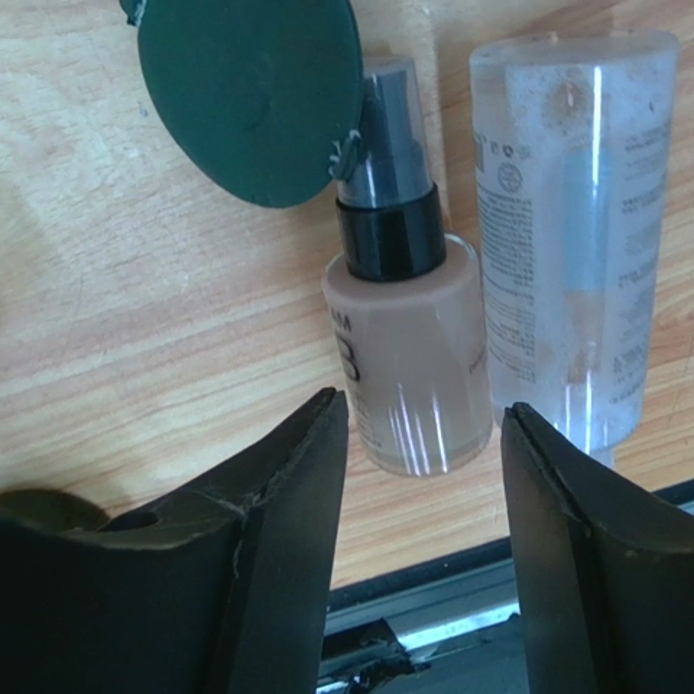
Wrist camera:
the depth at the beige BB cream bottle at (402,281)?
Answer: 13.6 cm.
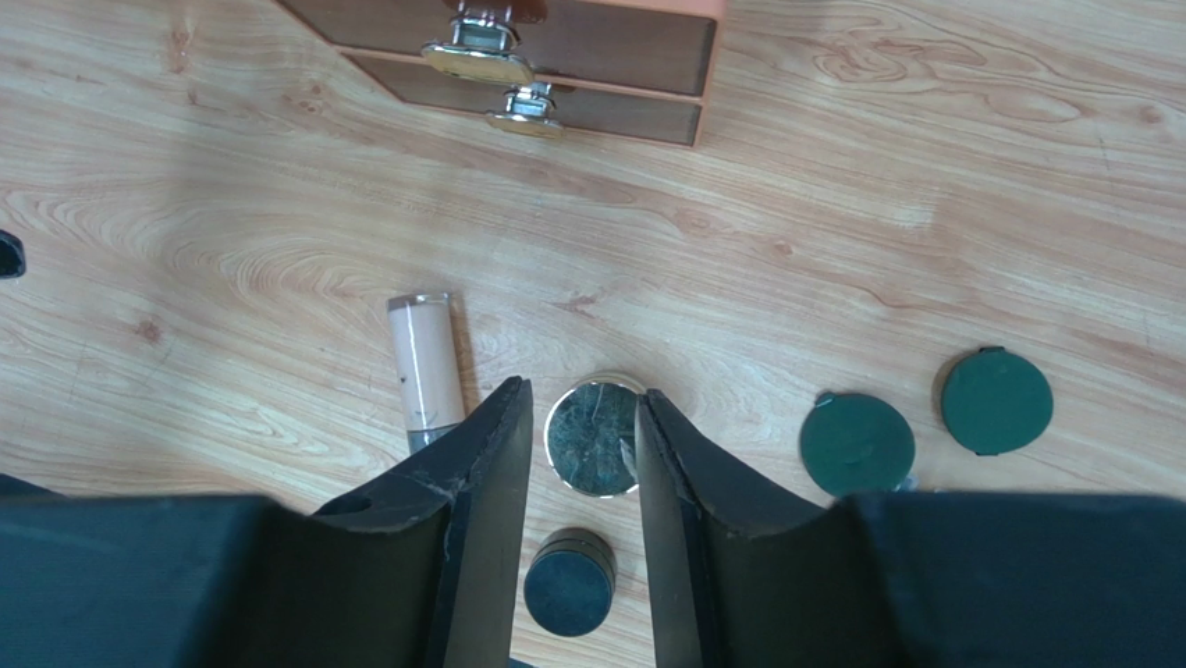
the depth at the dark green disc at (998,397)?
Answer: 29.4 cm.
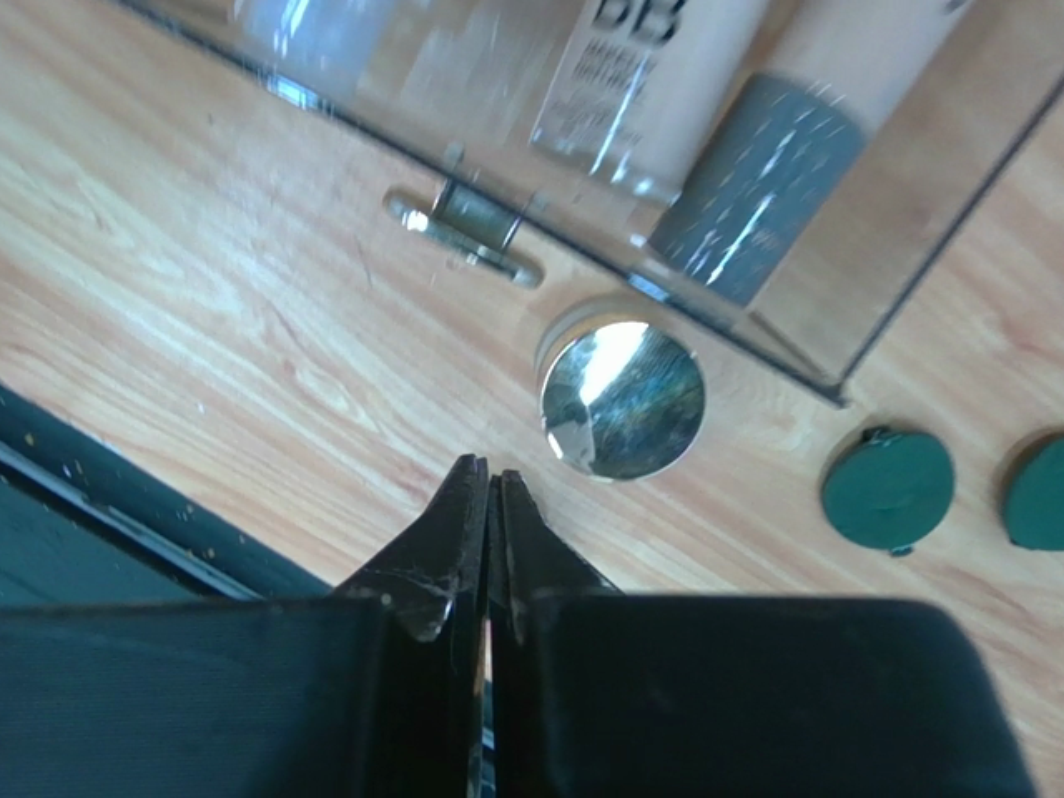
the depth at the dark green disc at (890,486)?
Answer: 28.5 cm.
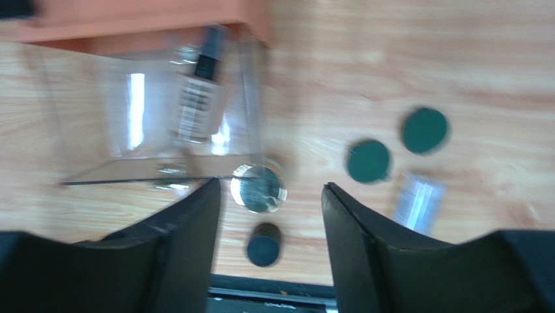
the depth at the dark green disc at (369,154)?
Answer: 32.6 cm.
